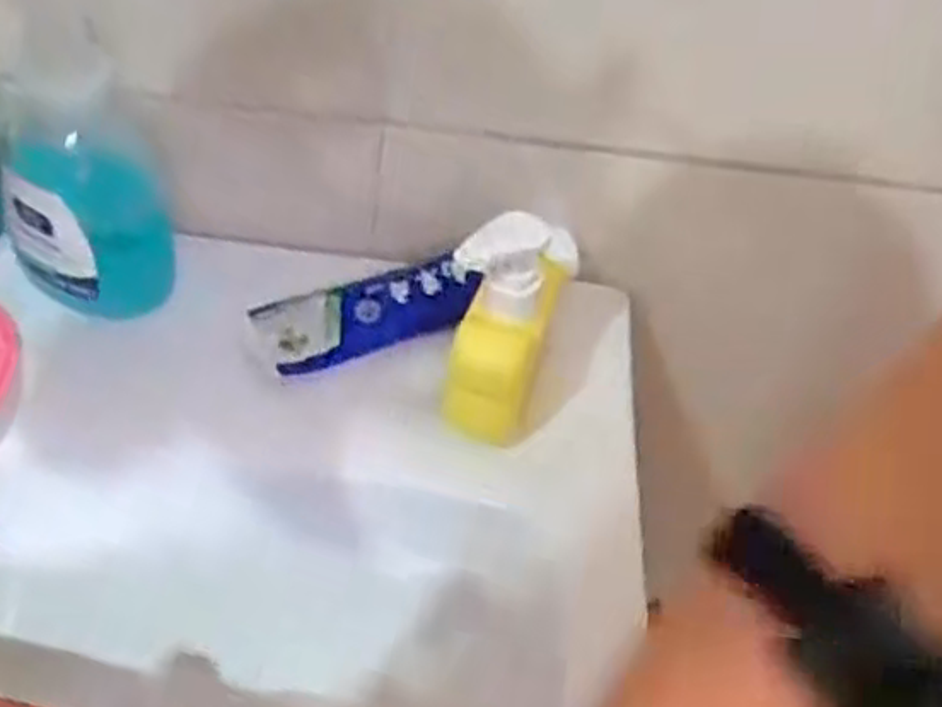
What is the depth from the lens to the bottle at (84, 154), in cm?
57.1
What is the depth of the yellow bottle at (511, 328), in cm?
52.1
